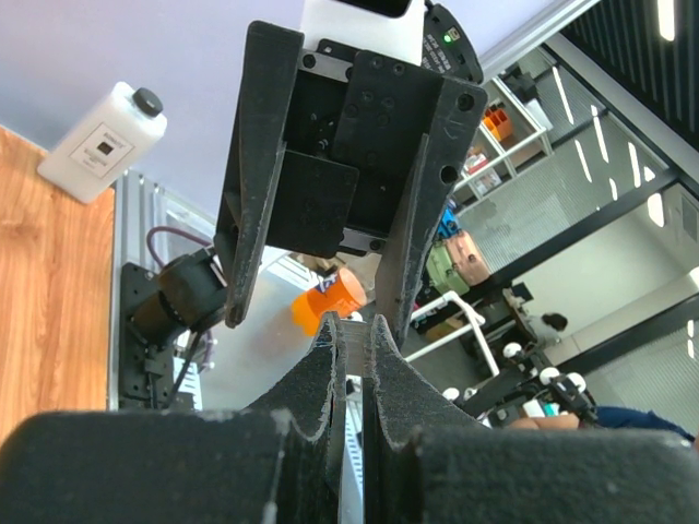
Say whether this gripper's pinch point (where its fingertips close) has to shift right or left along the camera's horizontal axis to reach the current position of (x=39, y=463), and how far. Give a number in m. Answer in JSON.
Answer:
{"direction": "left", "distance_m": 0.022}

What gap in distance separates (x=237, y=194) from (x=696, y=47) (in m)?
4.322

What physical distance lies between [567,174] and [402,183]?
441.1 centimetres

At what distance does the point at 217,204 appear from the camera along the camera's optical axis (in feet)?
2.938

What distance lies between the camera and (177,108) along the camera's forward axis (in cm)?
72.7

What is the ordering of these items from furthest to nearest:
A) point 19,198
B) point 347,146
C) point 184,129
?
point 184,129 > point 19,198 > point 347,146

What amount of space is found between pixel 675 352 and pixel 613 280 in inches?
27.32

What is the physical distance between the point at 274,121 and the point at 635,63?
16.119 feet

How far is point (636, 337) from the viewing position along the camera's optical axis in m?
3.633

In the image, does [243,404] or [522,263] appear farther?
[522,263]

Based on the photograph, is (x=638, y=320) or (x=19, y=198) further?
(x=638, y=320)

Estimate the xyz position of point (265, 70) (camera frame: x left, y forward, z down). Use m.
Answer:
(0.033, 0.187, -0.076)

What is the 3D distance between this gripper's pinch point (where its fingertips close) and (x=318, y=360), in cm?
5.0

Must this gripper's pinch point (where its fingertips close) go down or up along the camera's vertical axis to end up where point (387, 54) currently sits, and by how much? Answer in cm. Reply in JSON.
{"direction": "up", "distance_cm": 11.2}

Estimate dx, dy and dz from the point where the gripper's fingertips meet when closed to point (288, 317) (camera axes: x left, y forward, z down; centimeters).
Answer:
(12.3, 79.9, 9.2)

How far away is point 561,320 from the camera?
3840 mm

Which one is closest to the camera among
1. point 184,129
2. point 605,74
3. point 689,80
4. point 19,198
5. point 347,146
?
point 347,146

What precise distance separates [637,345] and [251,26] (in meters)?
4.200

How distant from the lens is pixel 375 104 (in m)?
0.209

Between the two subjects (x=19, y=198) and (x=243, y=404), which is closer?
(x=19, y=198)

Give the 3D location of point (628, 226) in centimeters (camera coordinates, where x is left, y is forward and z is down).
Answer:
(-232.2, 385.7, -29.5)

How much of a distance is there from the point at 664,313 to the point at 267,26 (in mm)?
4253

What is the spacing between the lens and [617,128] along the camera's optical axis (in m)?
4.062

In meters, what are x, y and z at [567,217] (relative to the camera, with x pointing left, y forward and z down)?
(-1.887, 4.038, -0.382)

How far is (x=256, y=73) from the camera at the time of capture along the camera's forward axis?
187mm

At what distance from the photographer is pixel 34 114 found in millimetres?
669

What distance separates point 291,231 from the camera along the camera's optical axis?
233 millimetres
